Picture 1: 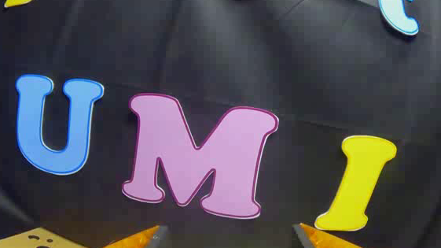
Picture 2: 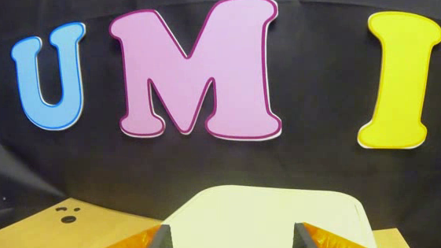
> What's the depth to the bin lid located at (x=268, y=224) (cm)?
21.1 centimetres.
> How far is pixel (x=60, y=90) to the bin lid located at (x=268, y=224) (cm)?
58.4 centimetres.
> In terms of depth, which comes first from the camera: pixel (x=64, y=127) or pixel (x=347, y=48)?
Pixel (x=347, y=48).
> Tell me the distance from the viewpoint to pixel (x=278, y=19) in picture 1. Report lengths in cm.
53.3 centimetres.
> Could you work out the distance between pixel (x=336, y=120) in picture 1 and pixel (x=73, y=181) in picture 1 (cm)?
69.1 centimetres.
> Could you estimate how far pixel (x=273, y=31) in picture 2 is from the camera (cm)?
39.9 centimetres.
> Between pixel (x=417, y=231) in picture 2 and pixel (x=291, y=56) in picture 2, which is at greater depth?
Pixel (x=417, y=231) in picture 2.
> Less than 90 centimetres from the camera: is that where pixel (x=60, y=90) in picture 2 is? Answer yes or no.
Yes.
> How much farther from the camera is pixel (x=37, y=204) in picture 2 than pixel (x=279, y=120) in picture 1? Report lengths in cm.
13.5 centimetres.
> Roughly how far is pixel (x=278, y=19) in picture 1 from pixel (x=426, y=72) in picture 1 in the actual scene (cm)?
45.9 centimetres.
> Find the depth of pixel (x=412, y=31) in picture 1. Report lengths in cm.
52.1 centimetres.
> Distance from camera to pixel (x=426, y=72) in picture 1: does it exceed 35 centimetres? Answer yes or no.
Yes.
